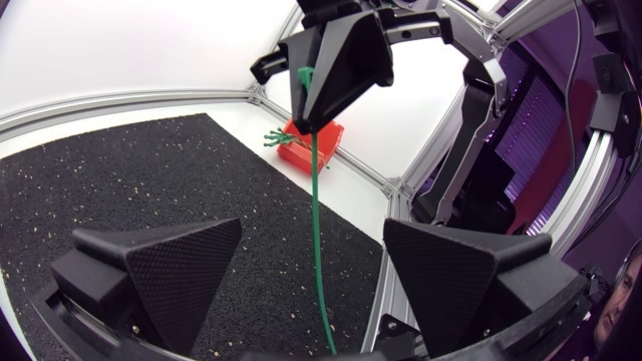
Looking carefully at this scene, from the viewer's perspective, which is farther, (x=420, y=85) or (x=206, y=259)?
(x=420, y=85)

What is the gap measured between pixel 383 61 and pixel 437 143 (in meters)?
0.696

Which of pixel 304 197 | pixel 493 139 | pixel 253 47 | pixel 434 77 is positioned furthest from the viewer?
pixel 493 139

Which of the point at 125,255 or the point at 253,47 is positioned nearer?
the point at 125,255

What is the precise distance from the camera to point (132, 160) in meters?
0.307

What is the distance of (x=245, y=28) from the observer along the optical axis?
66.0cm

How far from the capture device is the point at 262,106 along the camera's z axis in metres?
0.924

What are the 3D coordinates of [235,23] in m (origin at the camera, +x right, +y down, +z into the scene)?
(-0.247, -0.453, 0.607)

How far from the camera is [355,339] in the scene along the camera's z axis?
0.248 m

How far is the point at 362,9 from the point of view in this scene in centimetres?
13.1

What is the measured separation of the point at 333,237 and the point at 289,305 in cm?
19.3

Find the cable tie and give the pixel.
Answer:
(316,221)

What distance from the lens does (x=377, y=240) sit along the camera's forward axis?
518 mm

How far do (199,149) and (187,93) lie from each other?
0.866 ft

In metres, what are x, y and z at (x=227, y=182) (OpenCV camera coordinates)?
(-0.160, 0.035, 0.410)

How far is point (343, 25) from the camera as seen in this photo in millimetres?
115

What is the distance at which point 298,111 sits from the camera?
10.6cm

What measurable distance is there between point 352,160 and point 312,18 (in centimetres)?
72.5
